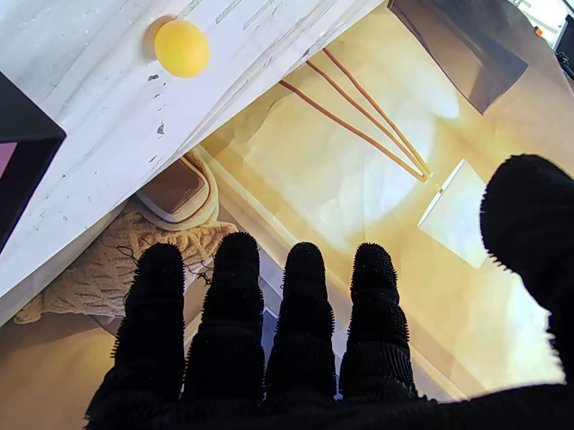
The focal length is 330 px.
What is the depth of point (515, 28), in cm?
100.8
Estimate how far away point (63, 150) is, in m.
0.261
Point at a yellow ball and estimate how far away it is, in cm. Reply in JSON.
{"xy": [180, 45], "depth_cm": 23.7}
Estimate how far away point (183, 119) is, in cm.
39.5
